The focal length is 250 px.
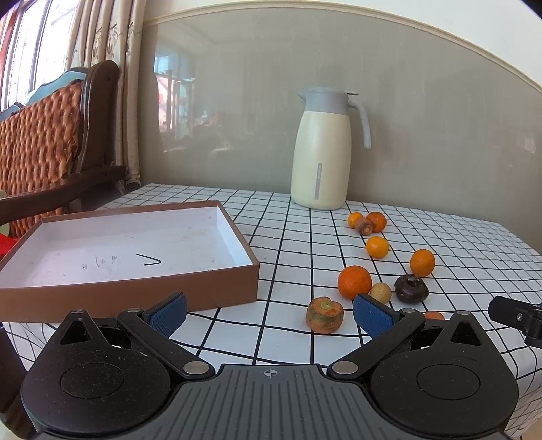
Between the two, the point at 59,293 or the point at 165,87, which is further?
the point at 165,87

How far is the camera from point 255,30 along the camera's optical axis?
0.531 metres

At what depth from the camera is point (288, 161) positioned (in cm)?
66.3

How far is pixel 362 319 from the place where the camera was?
12.3 cm

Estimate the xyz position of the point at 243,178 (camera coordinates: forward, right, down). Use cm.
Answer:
(69.8, -7.8, -15.4)

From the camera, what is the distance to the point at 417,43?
471mm

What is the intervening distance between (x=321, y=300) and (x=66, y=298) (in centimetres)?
25.2

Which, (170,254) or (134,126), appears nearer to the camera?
(170,254)

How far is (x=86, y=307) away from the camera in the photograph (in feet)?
0.629

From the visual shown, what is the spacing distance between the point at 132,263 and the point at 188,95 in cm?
54.8

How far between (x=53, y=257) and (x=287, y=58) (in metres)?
0.686

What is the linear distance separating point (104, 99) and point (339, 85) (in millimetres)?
664

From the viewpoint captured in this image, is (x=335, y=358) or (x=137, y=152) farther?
(x=137, y=152)

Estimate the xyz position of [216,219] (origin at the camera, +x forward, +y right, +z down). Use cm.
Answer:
(42.4, -9.2, -2.5)

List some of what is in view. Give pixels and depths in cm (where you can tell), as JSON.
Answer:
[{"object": "cream thermos jug", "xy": [319, 149], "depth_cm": 50.8}, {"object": "dark round fruit", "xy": [410, 289], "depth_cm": 25.9}, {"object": "small tan fruit", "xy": [380, 292]}, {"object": "carrot stub", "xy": [324, 314], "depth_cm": 21.7}, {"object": "wooden chair", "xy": [50, 135]}]

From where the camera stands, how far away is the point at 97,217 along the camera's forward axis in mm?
346

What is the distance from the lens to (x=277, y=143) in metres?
0.649

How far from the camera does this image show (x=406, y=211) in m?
0.607
